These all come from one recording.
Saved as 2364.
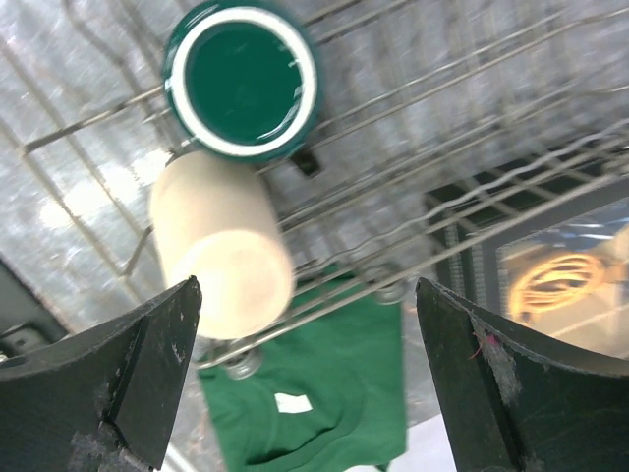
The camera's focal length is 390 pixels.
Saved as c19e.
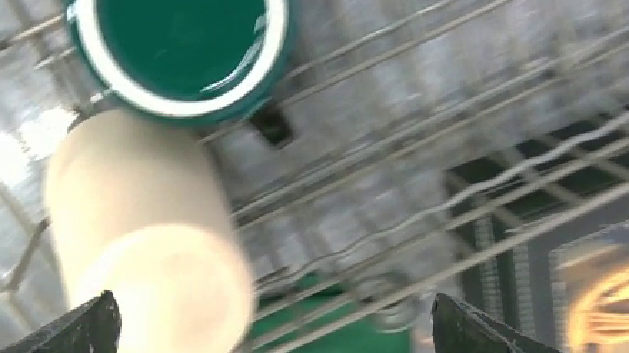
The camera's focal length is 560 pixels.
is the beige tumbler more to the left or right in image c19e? left
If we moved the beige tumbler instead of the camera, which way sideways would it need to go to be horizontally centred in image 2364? right
